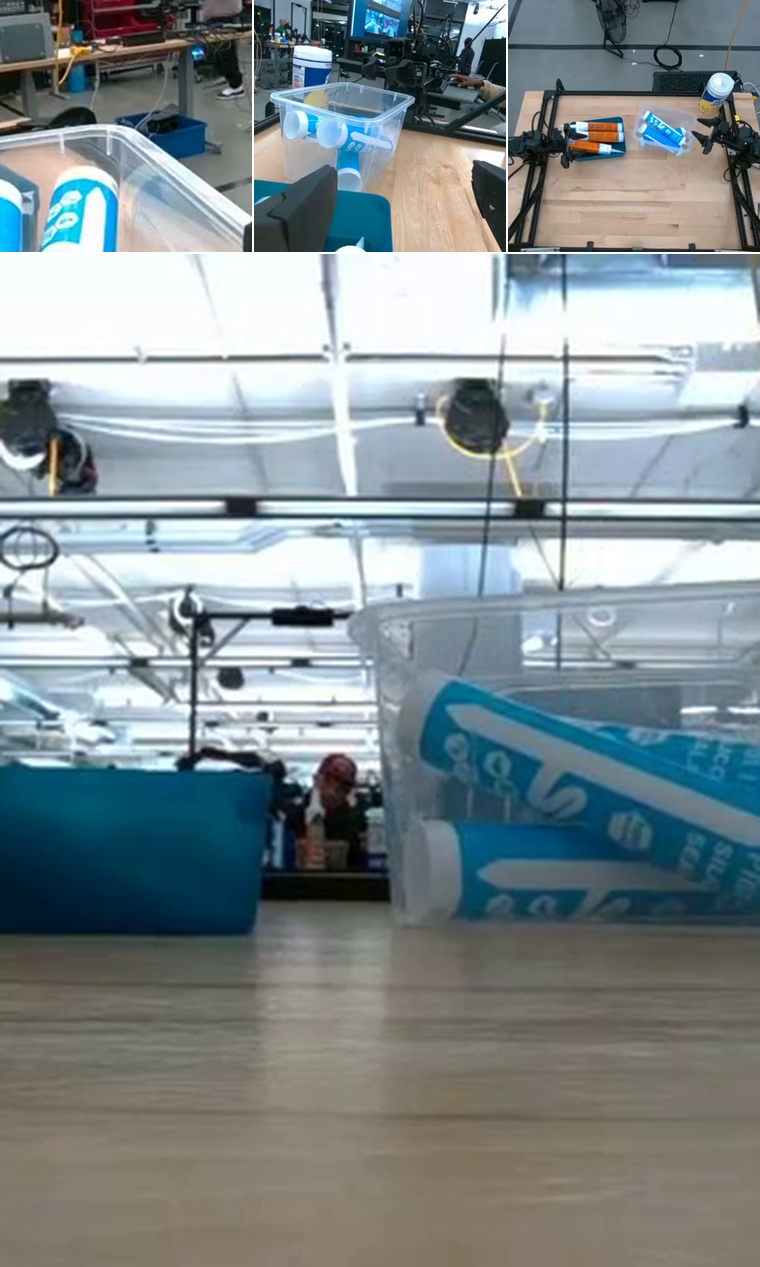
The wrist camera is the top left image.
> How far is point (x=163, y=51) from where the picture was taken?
2.66 metres
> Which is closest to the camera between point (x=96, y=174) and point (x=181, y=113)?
point (x=96, y=174)
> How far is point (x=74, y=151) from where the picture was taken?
0.34 metres
